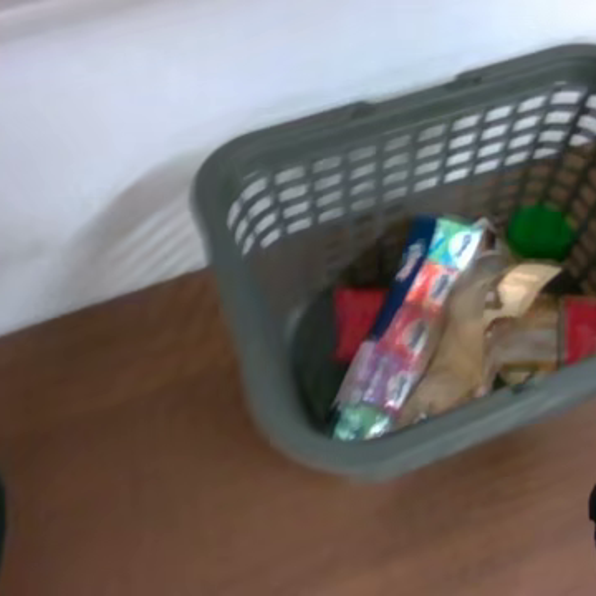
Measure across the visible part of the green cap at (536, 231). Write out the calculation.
Actual size ≈ 7.4 cm
Edges: (506, 227), (574, 236)
Apparent size = √((574 - 506)² + (236 - 227)²) = 69 px
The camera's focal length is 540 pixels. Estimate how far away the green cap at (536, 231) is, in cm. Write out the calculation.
Distance from the camera = focal length × actual size / apparent size = 540 × 7.4 / 69 = 57.9 cm
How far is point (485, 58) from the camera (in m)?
0.627
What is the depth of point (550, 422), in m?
0.601
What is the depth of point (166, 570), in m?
0.544
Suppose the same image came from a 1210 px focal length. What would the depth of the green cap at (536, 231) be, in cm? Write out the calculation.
Distance from the camera = focal length × actual size / apparent size = 1210 × 7.4 / 69 = 129.8 cm
